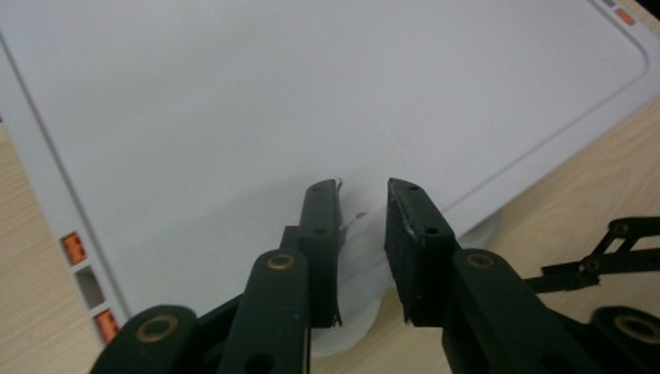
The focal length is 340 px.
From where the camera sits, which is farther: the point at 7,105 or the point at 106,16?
the point at 106,16

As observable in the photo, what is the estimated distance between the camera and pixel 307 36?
0.462 feet

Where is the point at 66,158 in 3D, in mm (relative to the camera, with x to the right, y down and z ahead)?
(-89, -10, 112)

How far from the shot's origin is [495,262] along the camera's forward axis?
6.7cm

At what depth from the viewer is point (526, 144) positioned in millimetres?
130

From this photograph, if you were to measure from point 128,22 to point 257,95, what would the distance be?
2.45 inches

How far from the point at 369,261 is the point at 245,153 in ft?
0.190

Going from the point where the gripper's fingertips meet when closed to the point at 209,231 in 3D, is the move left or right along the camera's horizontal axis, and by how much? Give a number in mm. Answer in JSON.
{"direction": "left", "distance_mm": 49}

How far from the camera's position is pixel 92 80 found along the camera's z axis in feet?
0.407

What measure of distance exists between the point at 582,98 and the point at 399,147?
0.275 feet

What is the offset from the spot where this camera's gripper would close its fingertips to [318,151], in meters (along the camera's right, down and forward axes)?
(-0.014, -0.020, 0.010)

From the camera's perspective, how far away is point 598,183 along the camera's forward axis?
321 mm

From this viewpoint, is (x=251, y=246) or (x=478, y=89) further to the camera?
(x=478, y=89)

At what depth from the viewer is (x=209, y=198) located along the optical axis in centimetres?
11.4

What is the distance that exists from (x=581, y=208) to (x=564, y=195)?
1.8 centimetres

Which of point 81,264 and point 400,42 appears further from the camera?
point 400,42

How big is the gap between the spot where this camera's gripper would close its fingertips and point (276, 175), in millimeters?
32

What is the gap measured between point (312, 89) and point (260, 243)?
6.4 centimetres

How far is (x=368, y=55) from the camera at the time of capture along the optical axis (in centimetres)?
14.0

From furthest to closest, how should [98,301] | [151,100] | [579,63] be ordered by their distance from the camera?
[579,63] > [151,100] > [98,301]

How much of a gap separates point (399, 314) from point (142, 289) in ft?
0.694

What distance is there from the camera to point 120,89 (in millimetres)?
125

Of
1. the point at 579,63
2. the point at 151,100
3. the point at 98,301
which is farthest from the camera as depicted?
the point at 579,63

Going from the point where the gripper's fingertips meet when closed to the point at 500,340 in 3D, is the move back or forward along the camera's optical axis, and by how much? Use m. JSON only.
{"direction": "back", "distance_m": 0.064}

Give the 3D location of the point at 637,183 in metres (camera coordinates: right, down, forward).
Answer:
(0.298, -0.004, 0.325)

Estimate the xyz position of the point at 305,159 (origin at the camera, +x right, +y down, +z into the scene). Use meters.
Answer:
(-0.009, -0.010, 0.123)

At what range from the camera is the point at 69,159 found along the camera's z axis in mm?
113
